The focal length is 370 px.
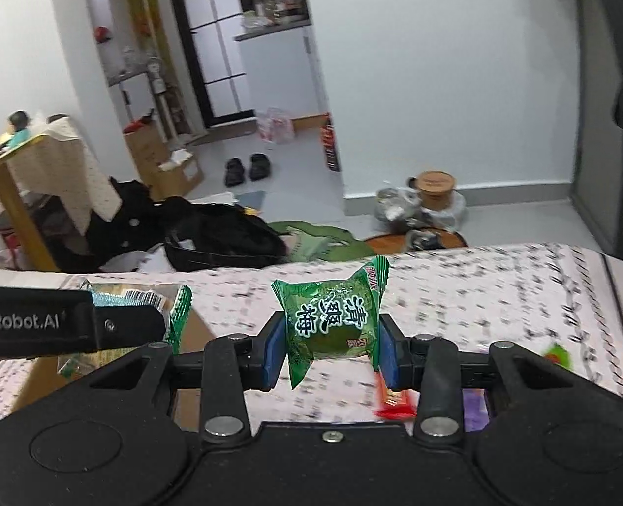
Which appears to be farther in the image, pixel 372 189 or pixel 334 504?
pixel 372 189

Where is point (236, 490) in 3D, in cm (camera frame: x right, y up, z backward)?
(-1.1, -3.4, -4.4)

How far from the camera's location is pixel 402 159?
1.27 m

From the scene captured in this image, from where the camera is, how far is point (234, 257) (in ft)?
3.62

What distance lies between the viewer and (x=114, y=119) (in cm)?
157.7

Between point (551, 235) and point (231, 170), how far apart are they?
1.54 metres

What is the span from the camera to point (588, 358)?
223 mm

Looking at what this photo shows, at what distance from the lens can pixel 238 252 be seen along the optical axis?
1.13 meters

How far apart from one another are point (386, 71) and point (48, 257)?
1.27 metres

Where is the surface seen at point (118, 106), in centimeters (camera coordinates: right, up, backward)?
(-142.1, 103.8, -225.4)

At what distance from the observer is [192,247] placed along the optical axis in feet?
3.48

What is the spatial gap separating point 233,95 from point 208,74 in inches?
12.01

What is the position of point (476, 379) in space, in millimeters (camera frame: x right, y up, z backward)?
(41, -33, -83)

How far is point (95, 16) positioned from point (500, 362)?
3.47 m

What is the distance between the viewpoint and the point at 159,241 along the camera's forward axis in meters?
1.37

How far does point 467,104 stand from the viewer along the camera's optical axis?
42.83 inches

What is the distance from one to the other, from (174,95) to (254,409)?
10.343 feet

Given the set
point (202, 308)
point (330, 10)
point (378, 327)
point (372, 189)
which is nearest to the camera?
point (378, 327)

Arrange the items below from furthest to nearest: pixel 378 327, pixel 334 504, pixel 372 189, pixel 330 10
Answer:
pixel 372 189 > pixel 330 10 > pixel 378 327 > pixel 334 504

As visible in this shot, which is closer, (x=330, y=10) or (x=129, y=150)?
(x=330, y=10)

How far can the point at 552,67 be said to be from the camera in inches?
36.16

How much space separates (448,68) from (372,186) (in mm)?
525

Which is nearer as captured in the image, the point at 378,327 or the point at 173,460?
the point at 173,460
